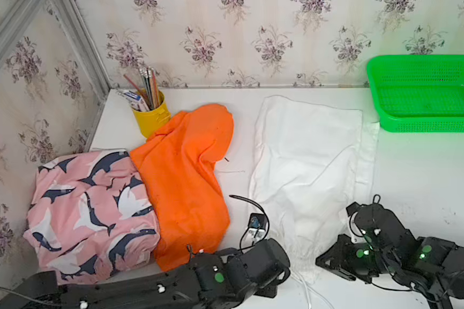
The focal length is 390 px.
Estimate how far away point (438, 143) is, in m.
1.085
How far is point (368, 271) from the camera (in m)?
0.702
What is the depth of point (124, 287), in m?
0.498
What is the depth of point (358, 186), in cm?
99.5
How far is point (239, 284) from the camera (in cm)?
60.7
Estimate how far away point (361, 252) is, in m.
0.713
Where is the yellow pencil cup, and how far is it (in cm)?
(150, 121), 105.4 cm
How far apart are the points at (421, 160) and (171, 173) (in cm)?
66.7
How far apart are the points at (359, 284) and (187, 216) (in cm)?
41.8
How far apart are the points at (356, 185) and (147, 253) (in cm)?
52.0
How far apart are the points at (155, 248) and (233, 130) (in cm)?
35.9
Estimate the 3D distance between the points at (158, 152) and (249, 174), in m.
0.240
